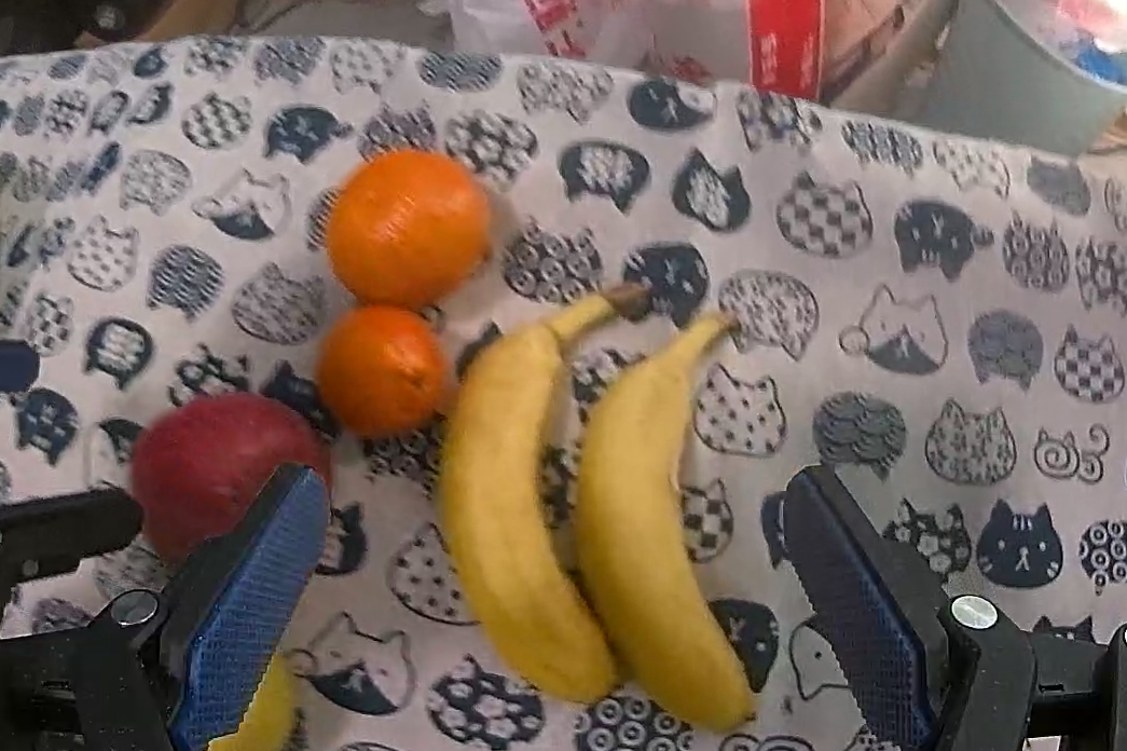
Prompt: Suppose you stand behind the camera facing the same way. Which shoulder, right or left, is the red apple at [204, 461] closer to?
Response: Left.

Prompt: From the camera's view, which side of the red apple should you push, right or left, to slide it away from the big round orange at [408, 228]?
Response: Right.

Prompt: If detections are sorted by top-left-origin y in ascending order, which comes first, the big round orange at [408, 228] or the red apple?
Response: The big round orange.

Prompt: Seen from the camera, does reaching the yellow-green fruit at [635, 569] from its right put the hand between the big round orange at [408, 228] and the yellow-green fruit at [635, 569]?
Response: No.

